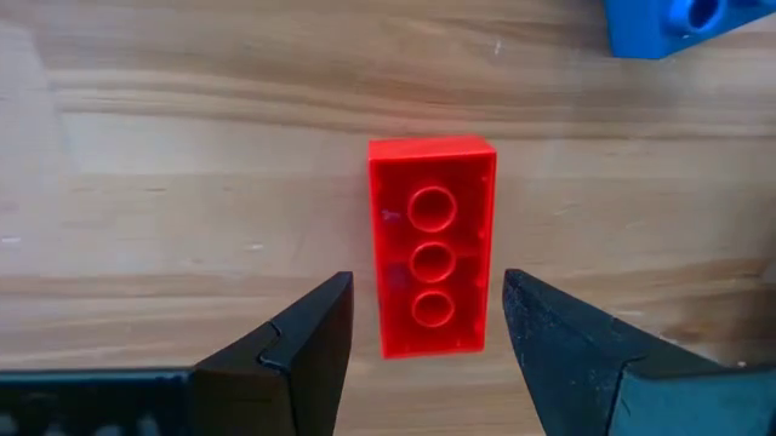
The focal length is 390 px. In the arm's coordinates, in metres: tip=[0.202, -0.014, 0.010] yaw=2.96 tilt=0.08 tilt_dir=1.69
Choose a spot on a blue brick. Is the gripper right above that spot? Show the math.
Blue brick: at (685, 24)
Spot straight below the gripper: (433, 284)
Gap right in the picture ≈ 0.056 m
Gap up in the picture ≈ 0.065 m
Picture right, in the arm's axes = (cos(yaw), sin(yaw)) = (cos(2.96), sin(2.96)) = (-0.984, 0.181)
Picture up, in the arm's axes = (-sin(yaw), cos(yaw)) = (-0.181, -0.984)
Move = gap right * picture right + gap up * picture up = 0.056 * (-0.984, 0.181) + 0.065 * (-0.181, -0.984) = (-0.067, -0.054) m
Goal = tip + move = (0.202, -0.014) + (-0.067, -0.054) = (0.135, -0.068) m
Length of the move = sqrt((-0.067)^2 + (-0.054)^2) = 0.086 m
Lined up (within 0.02 m)? 0.086 >= 0.02, so no
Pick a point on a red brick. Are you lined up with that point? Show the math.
Red brick: at (432, 242)
Spot straight below the gripper: (433, 284)
Gap right in the picture ≈ 0.000 m
Gap up in the picture ≈ 0.012 m
Picture right, in the arm's axes = (cos(yaw), sin(yaw)) = (cos(2.96), sin(2.96)) = (-0.984, 0.181)
Picture up, in the arm's axes = (-sin(yaw), cos(yaw)) = (-0.181, -0.984)
Move = gap right * picture right + gap up * picture up = 0.000 * (-0.984, 0.181) + 0.012 * (-0.181, -0.984) = (-0.002, -0.012) m
Goal = tip + move = (0.202, -0.014) + (-0.002, -0.012) = (0.200, -0.026) m
Length of the move = sqrt((-0.002)^2 + (-0.012)^2) = 0.012 m
Lined up (within 0.02 m)? 0.012 < 0.02, so yes
